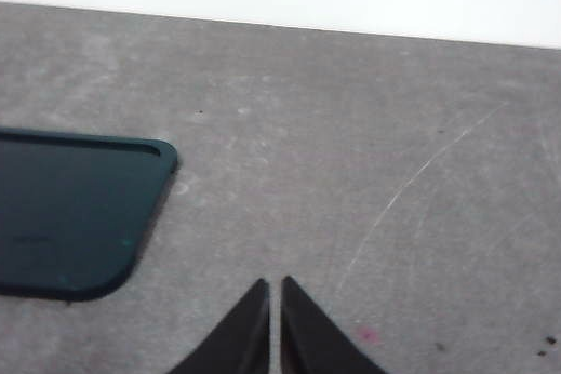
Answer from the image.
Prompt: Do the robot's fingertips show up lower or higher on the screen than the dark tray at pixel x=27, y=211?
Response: In the camera image, the robot's fingertips appear lower than the dark tray at pixel x=27, y=211.

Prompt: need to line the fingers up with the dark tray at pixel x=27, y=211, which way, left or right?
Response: The side of the gripper that the dark tray at pixel x=27, y=211 is on is the left.

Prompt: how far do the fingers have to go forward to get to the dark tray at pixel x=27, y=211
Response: Ignoring sideways offset, the dark tray at pixel x=27, y=211 is ahead of the fingertips along the gripper's axis by 0.182 m.

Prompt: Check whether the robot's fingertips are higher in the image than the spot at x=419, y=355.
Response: Yes.

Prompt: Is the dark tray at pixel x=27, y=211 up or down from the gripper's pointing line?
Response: In the gripper's frame, pointing straight at the dark tray at pixel x=27, y=211 requires the gripper to move down.

